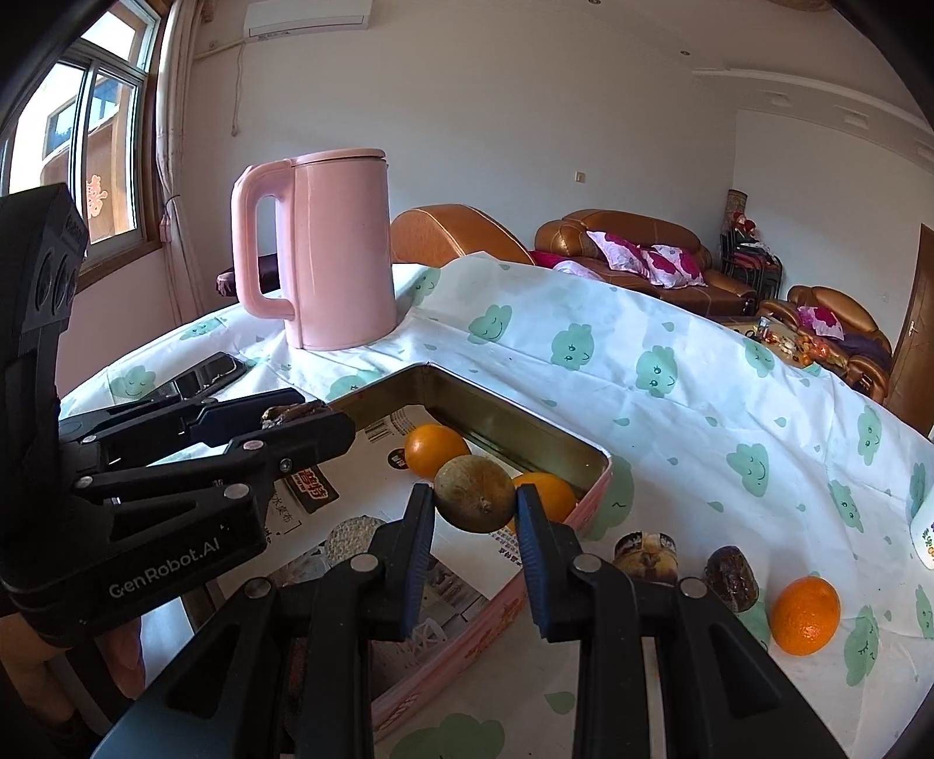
(1) Who's farther from the camera here, the orange located at (432, 446) or the brownish-green fruit located at (474, 494)? Use a full sentence.
Solution: When the orange located at (432, 446) and the brownish-green fruit located at (474, 494) are compared by camera distance, the farther is the orange.
(2) How much jaw opening does the brownish-green fruit located at (474, 494) require? Use a full sentence.
Solution: For the brownish-green fruit located at (474, 494), the width is 2.6 centimetres.
